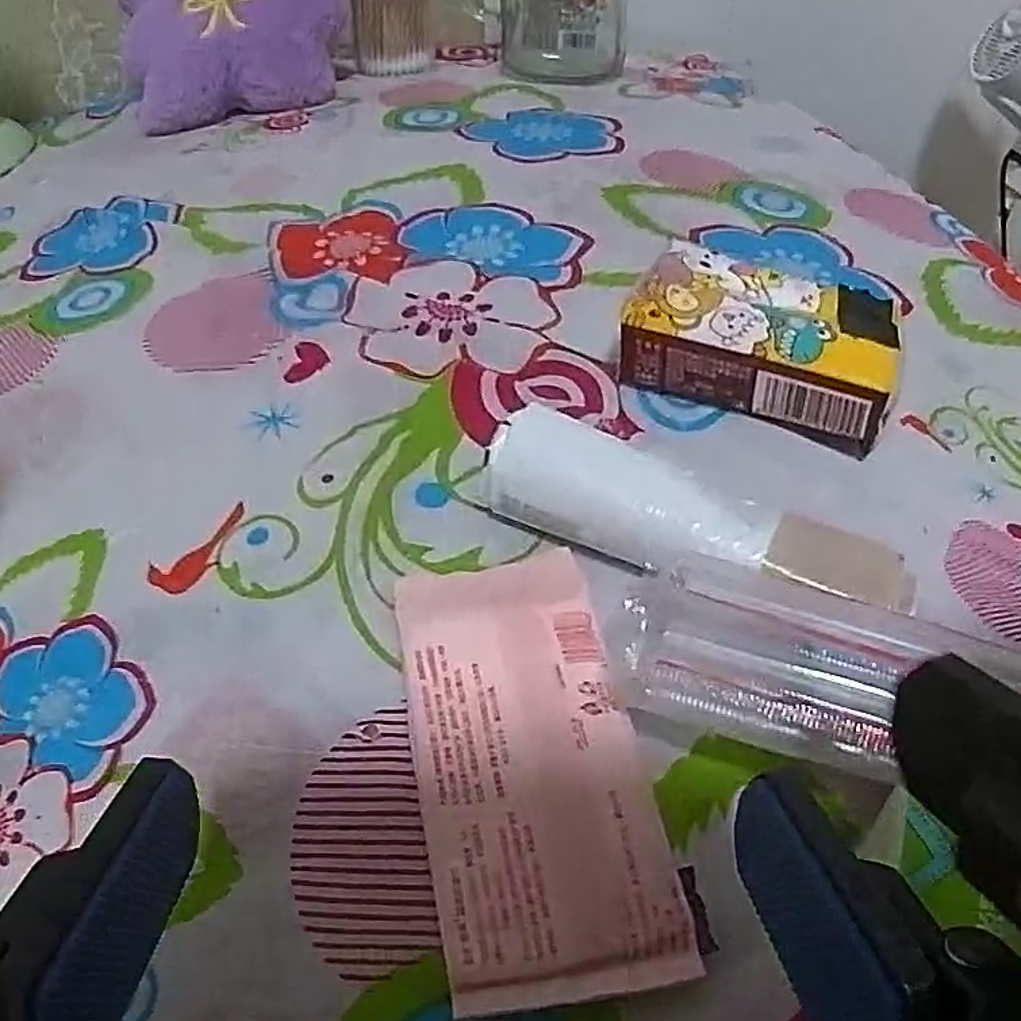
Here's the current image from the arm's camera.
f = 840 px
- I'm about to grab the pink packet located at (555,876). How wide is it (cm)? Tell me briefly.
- Side to side, the width of the pink packet located at (555,876) is about 3.7 cm.
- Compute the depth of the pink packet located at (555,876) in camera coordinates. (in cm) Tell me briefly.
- The pink packet located at (555,876) lies at roughly 12.6 cm from the camera.
